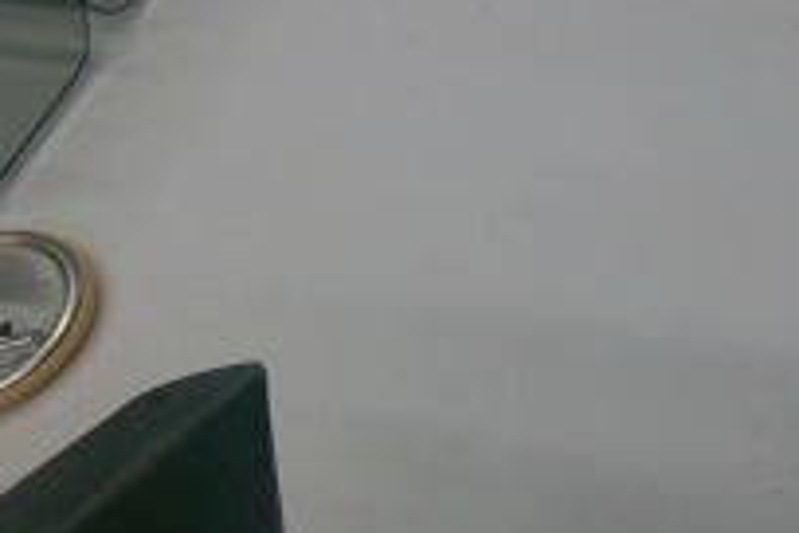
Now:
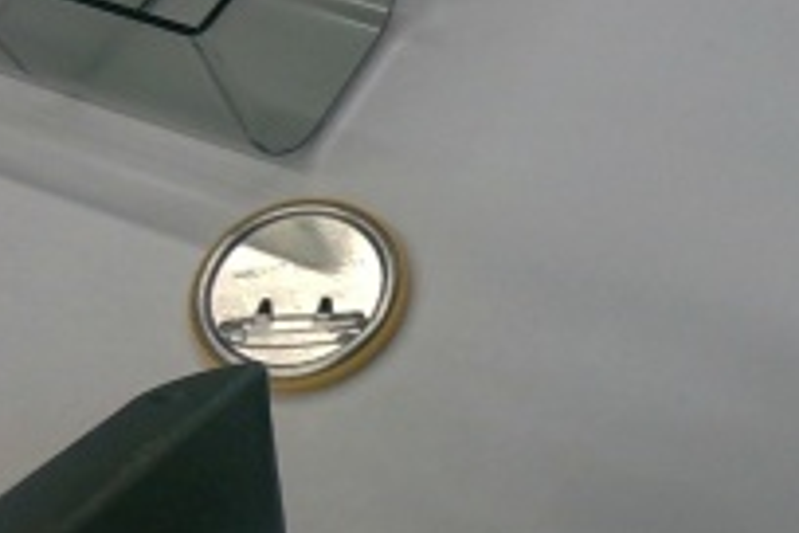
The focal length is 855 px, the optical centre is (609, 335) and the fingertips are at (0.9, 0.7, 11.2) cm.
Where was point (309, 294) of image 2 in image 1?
out of view
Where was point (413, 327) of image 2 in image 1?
[100, 340]
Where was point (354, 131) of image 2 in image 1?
[54, 166]
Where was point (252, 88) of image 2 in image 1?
out of view
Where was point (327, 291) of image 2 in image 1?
[6, 318]
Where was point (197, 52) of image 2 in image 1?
out of view
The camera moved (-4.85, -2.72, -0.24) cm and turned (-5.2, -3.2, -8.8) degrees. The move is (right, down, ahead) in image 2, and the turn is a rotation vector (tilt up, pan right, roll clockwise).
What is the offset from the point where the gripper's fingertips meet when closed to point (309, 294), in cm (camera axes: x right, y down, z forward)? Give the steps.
Same point in image 1: out of view, so can't triangulate
Depth by eye ≈ 17.3 cm
Right of the camera = (x − centre x) × depth ÷ focal length = (309 − 609) × 17.3 ÷ 855 = -6.1 cm
Down from the camera = (y − centre y) × depth ÷ focal length = (294 − 335) × 17.3 ÷ 855 = -0.8 cm
From the fingertips = (right, down, depth) − fingertips = (-6.1, -0.8, 17.3) − (0.9, 0.7, 11.2) = (-7.0, -1.5, 6.1) cm
Would the fingertips close on that exact spot? no
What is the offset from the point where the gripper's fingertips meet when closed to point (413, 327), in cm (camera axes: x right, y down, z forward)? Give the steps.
Same point in image 1: (100, 340)
Lens distortion: small
Corrected for the turn = (100, 340) rotated by (5.2, 3.2, 8.8) degrees = (170, 191)
Disparity in x = 170 − 413 = -243 px
Pixels from centre = 170 − 609 = -439 px
Depth = (focal length × move right − pixels from centre × move ahead) ÷ disparity = (855 × (-4.85) − (-439) × (-0.24)) ÷ (-243) = (-4146.75 − 105.36) ÷ (-243) = -4252.11 ÷ (-243) = 17.5 cm
Right of the camera = (x − centre x) × depth ÷ focal length = (413 − 609) × 17.5 ÷ 855 = -4.0 cm
Down from the camera = (y − centre y) × depth ÷ focal length = (327 − 335) × 17.5 ÷ 855 = -0.2 cm
From the fingertips = (right, down, depth) − fingertips = (-4.0, -0.2, 17.5) − (0.9, 0.7, 11.2) = (-4.9, -0.9, 6.3) cm
Would the fingertips close on that exact spot? no
